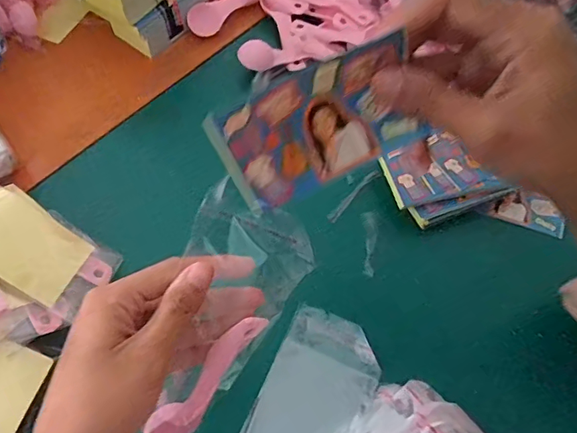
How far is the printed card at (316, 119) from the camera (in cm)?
21.4
